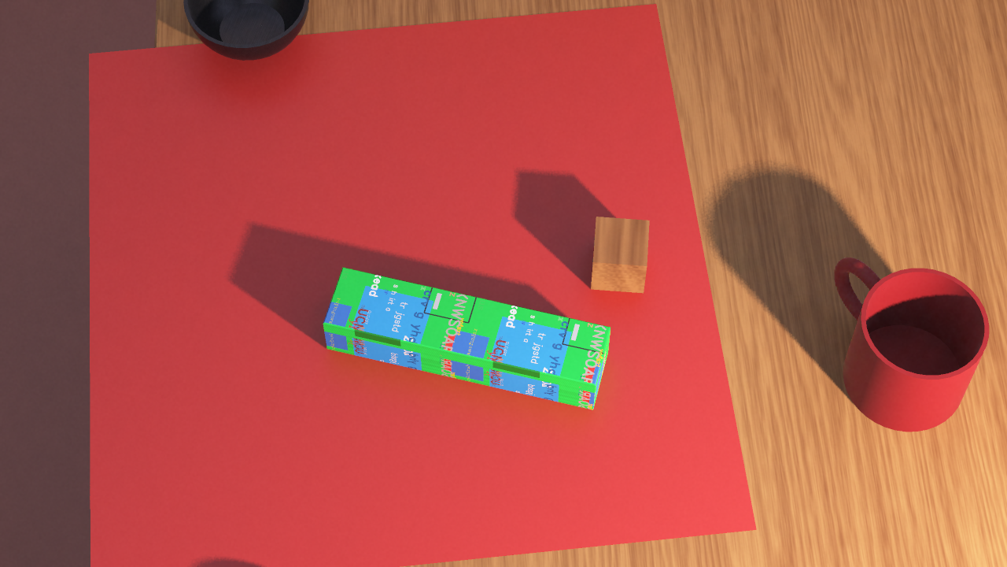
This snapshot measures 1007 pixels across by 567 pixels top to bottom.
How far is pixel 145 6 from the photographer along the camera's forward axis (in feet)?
7.947

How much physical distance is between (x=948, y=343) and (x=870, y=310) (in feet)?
0.227

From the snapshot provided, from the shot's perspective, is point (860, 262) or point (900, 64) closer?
point (860, 262)

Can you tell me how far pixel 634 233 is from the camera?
1.304m

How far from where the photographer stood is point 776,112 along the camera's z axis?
55.12 inches

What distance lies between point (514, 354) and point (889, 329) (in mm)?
260

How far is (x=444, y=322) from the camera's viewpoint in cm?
126.9

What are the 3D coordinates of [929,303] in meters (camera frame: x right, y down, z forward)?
(0.283, 0.013, 1.275)

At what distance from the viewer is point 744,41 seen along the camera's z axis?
1.432 m

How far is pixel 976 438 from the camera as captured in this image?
1.268 metres

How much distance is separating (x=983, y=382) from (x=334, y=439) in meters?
0.435

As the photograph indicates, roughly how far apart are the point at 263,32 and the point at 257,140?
0.094m

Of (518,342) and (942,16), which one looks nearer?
(518,342)

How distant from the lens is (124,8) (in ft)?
7.942

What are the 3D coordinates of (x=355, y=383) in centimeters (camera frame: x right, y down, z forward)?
(-9.9, 6.7, 128.8)

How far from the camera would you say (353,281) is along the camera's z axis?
1.285 metres

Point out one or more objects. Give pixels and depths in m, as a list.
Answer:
- mug (914, 339): 1.301 m
- box (467, 338): 1.263 m
